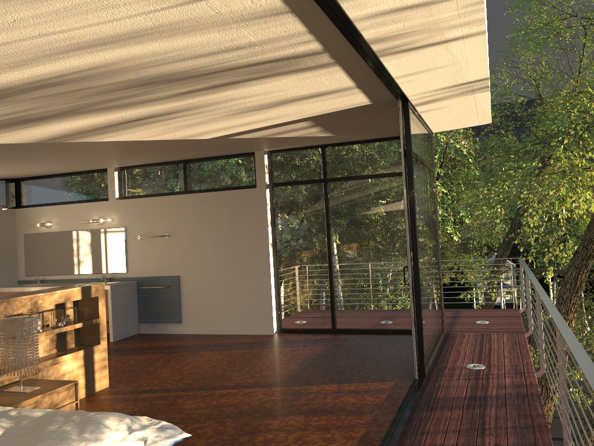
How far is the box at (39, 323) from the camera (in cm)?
420.3
